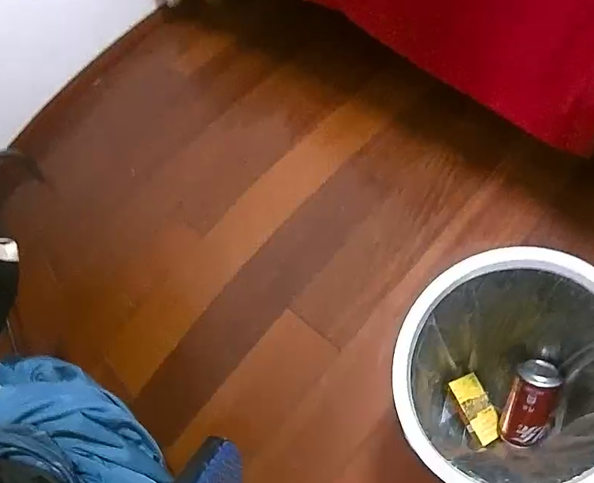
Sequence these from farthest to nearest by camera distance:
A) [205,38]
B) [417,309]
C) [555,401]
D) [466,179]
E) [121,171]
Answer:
[205,38] → [121,171] → [466,179] → [555,401] → [417,309]

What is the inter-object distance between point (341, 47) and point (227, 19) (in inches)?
19.09

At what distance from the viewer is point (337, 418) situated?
26.96 inches

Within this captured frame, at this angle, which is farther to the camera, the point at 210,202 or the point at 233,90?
the point at 233,90

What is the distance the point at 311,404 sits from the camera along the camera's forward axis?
2.324ft

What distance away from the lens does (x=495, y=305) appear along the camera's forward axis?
491 millimetres

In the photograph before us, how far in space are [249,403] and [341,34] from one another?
3.157 ft

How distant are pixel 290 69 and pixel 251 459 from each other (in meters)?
0.918

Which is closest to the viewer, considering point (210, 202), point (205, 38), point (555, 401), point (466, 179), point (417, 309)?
point (417, 309)

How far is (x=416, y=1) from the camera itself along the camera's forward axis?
74.3cm

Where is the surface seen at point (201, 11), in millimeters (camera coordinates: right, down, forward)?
(-385, -811, 1487)

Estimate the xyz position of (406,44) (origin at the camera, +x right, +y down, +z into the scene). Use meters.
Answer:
(0.196, -0.403, 0.855)

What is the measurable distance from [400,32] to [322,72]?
0.302m

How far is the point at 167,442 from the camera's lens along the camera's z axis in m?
0.749

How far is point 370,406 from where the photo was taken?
679 mm

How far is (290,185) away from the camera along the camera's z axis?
94.8cm

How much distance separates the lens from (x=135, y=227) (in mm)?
1027

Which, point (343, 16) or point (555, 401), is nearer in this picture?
point (555, 401)

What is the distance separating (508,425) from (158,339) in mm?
642

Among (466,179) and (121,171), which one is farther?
(121,171)

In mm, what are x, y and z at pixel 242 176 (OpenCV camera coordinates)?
(-122, -142, 1000)

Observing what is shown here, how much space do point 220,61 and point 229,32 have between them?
0.150m

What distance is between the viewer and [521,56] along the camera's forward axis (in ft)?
2.104
